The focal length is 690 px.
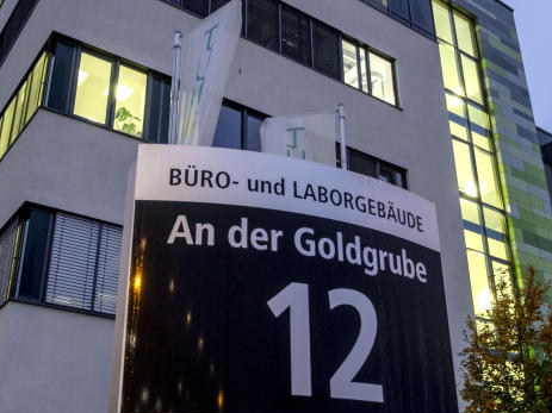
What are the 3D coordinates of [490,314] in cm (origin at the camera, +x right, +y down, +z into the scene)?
(586, 296, 1912)

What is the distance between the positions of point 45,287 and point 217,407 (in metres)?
10.8

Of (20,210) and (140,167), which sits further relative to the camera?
(20,210)

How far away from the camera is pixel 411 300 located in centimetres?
550

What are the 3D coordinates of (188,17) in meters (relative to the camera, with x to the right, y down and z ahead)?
(-2.43, -5.26, 18.82)

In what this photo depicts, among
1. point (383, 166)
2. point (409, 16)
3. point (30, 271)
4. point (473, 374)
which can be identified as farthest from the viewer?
point (409, 16)

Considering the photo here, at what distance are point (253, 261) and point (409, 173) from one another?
18.9 metres

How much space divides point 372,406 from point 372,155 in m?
17.8

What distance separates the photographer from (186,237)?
16.0 ft

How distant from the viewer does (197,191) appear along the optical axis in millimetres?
5006

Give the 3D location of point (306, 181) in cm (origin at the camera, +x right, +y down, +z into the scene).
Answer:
(24, -20, 532)

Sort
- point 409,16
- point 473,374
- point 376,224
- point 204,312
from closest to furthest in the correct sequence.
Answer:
point 204,312 < point 376,224 < point 473,374 < point 409,16

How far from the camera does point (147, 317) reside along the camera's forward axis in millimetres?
4586

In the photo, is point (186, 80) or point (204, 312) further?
point (186, 80)

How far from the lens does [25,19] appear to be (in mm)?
19102

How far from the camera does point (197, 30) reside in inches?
383

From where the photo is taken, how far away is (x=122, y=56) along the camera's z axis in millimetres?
16960

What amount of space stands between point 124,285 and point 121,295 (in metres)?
0.08

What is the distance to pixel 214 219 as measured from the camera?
4.94 metres

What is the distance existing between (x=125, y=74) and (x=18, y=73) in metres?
3.67

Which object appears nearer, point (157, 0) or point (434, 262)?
point (434, 262)

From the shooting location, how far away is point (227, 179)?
200 inches

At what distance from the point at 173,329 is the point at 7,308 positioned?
34.2 ft
